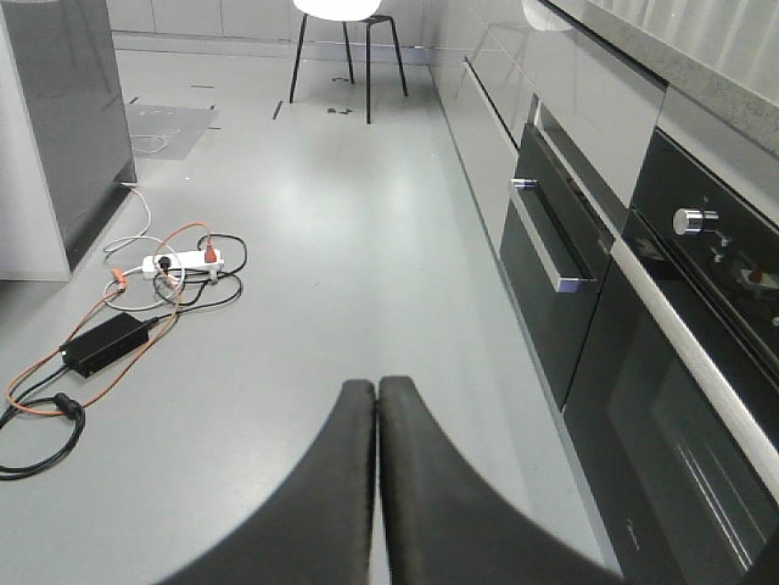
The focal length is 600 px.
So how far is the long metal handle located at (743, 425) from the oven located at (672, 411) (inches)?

8.4 in

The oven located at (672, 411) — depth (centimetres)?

80.3 cm

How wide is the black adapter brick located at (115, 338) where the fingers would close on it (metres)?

0.095 m

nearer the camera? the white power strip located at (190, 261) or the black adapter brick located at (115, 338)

the black adapter brick

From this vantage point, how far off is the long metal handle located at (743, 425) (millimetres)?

595 mm

